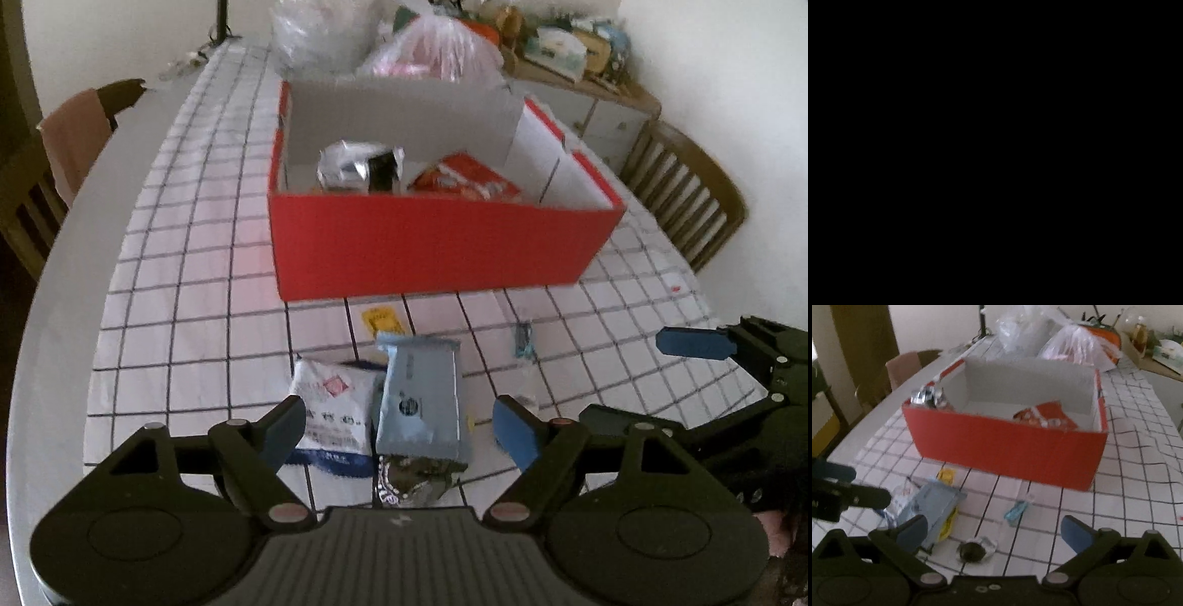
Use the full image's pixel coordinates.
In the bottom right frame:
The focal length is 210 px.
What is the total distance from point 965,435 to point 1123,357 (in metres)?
0.778

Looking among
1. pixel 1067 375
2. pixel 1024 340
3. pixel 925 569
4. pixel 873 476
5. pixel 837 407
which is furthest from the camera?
pixel 837 407

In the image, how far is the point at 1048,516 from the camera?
25.9 cm

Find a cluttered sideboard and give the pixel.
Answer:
(1177, 358)

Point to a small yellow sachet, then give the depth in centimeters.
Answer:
[946,475], 30.8 centimeters

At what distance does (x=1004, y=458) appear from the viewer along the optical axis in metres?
0.283

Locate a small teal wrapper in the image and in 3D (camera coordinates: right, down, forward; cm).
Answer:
(1015,511), at (2.3, 6.9, 25.6)

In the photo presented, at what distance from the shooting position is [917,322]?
0.994m

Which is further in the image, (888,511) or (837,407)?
(837,407)

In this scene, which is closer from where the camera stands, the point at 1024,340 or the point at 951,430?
the point at 951,430

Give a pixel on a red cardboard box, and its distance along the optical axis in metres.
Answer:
[1006,447], 0.264 metres

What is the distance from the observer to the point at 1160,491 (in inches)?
10.25

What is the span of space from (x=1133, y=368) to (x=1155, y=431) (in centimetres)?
39.2

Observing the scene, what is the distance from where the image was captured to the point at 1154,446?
1.060ft

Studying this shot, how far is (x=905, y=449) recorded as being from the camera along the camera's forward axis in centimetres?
38.0

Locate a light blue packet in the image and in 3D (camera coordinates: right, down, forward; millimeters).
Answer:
(933, 510), at (-75, 64, 238)

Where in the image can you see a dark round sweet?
(972,552)

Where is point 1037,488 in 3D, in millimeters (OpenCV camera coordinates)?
(56, 46, 293)

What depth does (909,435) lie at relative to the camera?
41.0 cm

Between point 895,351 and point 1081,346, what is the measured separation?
100.22 inches

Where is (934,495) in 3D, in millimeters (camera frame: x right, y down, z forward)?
(-79, 49, 255)

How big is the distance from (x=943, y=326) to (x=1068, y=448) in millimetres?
1107

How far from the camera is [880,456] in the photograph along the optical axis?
0.372 metres
